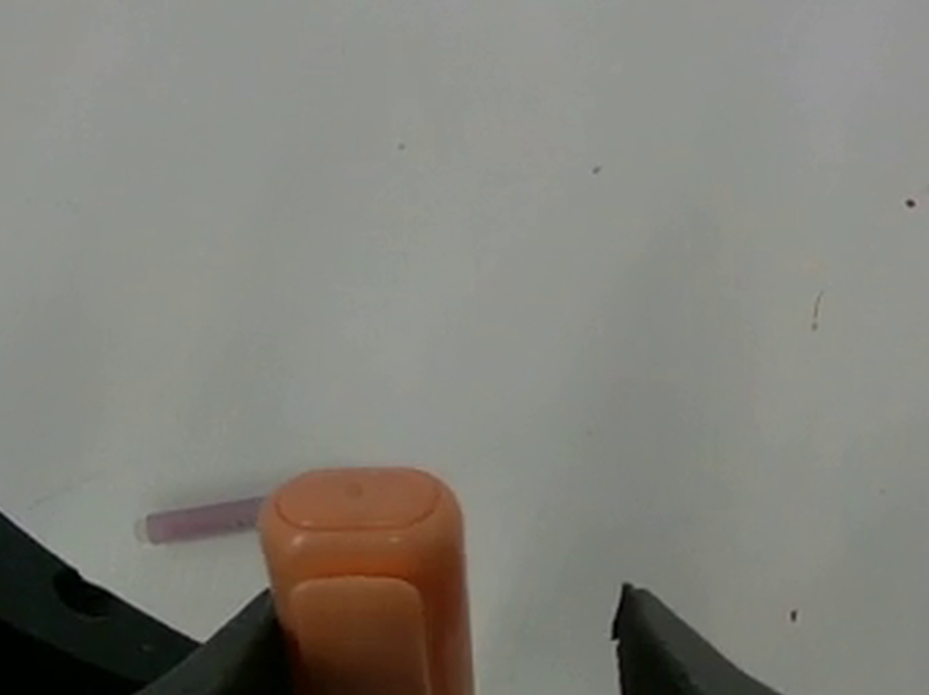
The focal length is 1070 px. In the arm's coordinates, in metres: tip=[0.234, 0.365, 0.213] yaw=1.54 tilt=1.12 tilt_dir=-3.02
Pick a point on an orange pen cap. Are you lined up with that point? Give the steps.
Orange pen cap: at (368, 541)
Going straight down, the gripper lands at: (454, 617)
Gap right in the picture: about 0.000 m
Gap up in the picture: about 0.006 m
Picture right, in the arm's axes = (cos(yaw), sin(yaw)) = (cos(1.54), sin(1.54)) = (0.031, 1.000)
Picture up, in the arm's axes = (-sin(yaw), cos(yaw)) = (-1.000, 0.031)
Move = gap right * picture right + gap up * picture up = 0.000 * (0.031, 1.000) + 0.006 * (-1.000, 0.031) = (-0.006, 0.000) m
Goal = tip + move = (0.234, 0.365) + (-0.006, 0.000) = (0.228, 0.365) m
Length of the move = sqrt((-0.006)^2 + 0.000^2) = 0.006 m
Lined up (within 0.02 m)? 0.006 < 0.02, so yes
